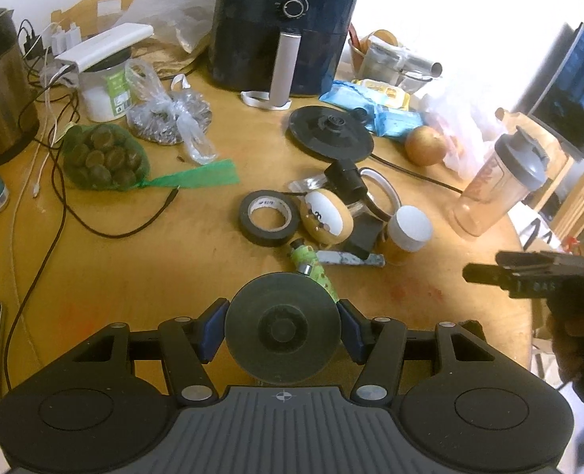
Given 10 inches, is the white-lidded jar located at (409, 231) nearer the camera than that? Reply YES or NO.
NO

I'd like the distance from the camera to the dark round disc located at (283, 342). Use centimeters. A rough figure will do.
Looks like 13 centimeters.

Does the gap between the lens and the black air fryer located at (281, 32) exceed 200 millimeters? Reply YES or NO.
YES

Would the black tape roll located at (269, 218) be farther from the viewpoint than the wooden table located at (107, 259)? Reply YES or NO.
YES

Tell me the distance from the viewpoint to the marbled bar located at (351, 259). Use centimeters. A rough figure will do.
Looks like 35 centimeters.

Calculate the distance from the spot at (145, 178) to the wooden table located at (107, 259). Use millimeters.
Roughly 119 millimeters in a straight line.

